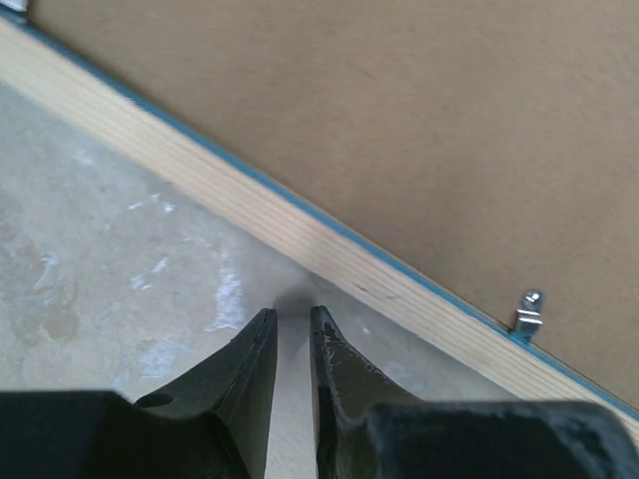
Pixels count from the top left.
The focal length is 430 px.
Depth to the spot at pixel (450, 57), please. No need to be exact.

approx. 12 cm

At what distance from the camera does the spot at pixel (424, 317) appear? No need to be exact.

approx. 13 cm

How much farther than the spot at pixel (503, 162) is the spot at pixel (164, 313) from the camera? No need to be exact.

approx. 2 cm

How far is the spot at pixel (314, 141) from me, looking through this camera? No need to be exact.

approx. 13 cm

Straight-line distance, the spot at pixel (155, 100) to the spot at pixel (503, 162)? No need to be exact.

approx. 11 cm

